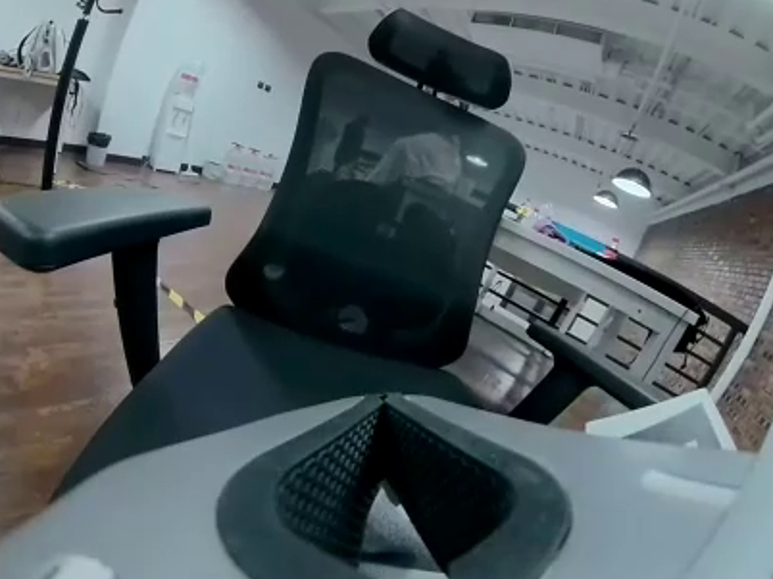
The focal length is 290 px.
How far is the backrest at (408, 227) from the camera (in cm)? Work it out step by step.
Physical span ≈ 42.3 cm
Edge pixels: (283, 177), (485, 258)
Span in the image = √((485 − 283)² + (258 − 177)²) = 218 px
Distance = focal length × physical span / span in the image = 290 × 42.3 / 218 = 56.3 cm
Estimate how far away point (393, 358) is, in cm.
55.9
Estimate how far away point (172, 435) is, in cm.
19.8
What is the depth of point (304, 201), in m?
0.50
